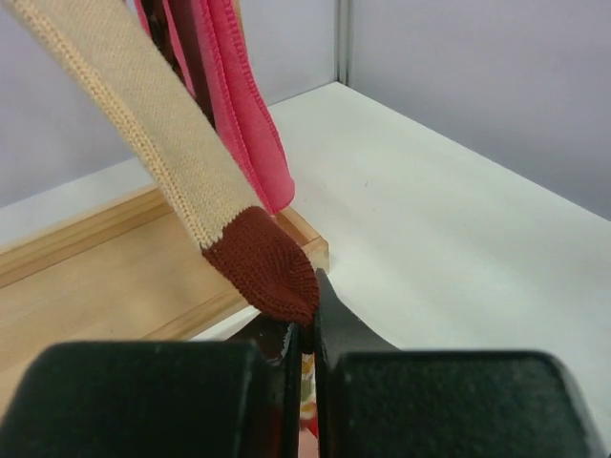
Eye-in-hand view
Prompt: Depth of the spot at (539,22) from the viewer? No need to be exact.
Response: 50 centimeters.

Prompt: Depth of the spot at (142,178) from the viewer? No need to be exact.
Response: 60 centimeters.

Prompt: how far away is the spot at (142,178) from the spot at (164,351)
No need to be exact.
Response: 63 centimeters.

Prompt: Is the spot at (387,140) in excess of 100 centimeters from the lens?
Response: No.

